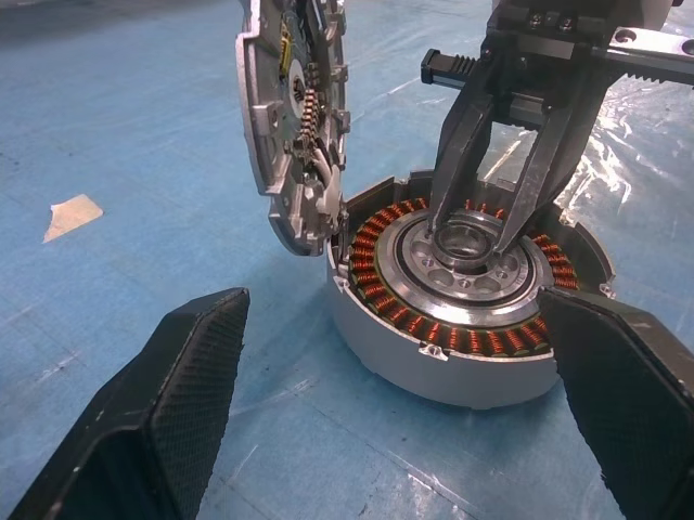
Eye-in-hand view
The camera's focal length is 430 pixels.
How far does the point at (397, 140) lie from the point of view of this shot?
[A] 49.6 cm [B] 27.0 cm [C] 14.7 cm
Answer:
B
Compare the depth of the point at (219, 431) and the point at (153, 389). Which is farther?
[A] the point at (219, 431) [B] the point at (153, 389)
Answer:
A
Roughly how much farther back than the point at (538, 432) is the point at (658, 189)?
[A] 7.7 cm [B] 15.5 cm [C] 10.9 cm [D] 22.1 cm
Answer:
C
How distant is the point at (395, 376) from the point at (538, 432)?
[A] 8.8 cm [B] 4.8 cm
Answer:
B
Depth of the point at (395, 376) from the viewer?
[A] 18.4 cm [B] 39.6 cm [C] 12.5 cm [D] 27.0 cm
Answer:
C
